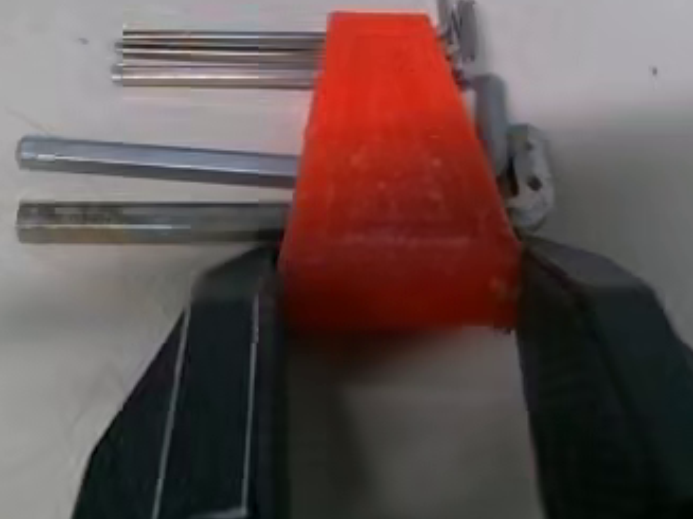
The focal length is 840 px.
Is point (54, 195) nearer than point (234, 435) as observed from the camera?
No

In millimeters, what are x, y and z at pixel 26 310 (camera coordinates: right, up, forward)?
(-39, -6, 99)

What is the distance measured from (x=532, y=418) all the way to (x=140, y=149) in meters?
0.06

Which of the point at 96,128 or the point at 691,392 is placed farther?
the point at 96,128

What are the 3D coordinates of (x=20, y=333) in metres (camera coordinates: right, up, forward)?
(-0.039, -0.009, 0.098)

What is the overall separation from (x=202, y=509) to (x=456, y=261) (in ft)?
0.13

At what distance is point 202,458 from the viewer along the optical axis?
0.209 ft

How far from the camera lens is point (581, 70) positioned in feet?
0.40

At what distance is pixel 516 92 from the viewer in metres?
0.12

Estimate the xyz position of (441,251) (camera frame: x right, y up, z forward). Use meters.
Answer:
(0.010, 0.001, 0.089)

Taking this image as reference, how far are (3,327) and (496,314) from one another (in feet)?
0.19

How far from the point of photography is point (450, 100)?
9.9 cm

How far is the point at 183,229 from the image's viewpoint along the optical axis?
0.343 ft

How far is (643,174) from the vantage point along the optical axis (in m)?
0.11

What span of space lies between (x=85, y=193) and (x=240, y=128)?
0.072 ft

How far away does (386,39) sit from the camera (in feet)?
0.37

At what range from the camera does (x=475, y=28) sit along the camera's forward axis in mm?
122

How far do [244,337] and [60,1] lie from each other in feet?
0.23

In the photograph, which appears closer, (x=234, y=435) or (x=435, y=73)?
(x=234, y=435)

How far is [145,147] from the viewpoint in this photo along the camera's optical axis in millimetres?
107

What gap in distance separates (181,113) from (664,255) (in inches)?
2.59
